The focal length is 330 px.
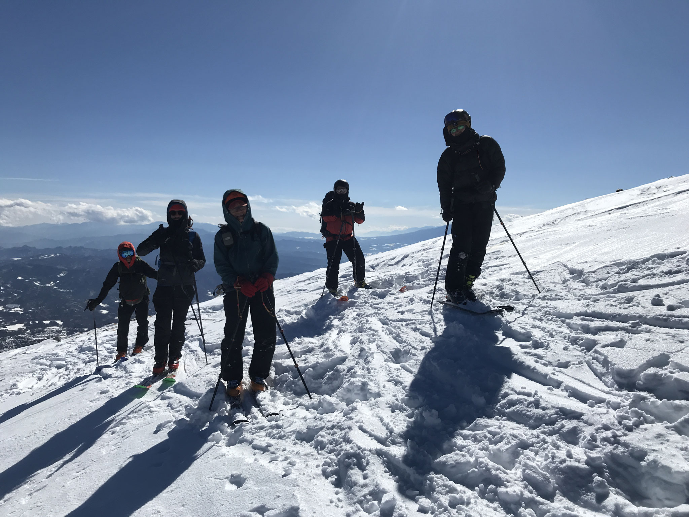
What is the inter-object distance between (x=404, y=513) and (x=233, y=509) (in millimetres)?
1465

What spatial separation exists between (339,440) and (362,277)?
6.32m

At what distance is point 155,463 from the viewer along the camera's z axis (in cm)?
368

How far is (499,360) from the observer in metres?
4.38

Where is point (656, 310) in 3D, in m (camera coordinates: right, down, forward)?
(4.22, 0.70, 4.40)

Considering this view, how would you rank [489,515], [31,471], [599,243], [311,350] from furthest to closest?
[599,243], [311,350], [31,471], [489,515]

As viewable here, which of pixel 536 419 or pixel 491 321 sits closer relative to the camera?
pixel 536 419

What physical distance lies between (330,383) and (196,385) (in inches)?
92.3

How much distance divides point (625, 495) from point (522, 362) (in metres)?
1.80

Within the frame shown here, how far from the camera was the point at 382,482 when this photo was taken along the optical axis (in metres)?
2.88

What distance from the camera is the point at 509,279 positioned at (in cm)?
728

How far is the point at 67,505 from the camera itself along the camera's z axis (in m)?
3.26

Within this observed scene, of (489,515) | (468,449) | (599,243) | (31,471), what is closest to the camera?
(489,515)

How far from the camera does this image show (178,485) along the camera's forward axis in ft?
10.6

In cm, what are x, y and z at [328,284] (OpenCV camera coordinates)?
(-45, 74, 926)

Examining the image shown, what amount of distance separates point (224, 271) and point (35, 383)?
24.0 ft

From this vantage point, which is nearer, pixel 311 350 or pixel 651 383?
pixel 651 383

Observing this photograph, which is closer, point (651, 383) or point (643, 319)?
point (651, 383)

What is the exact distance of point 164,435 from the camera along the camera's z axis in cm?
424

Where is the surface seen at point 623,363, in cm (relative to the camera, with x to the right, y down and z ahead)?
(305, 115, 356)

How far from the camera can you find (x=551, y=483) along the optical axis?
2.60m

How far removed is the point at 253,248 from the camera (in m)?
4.81

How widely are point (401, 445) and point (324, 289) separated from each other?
6133mm
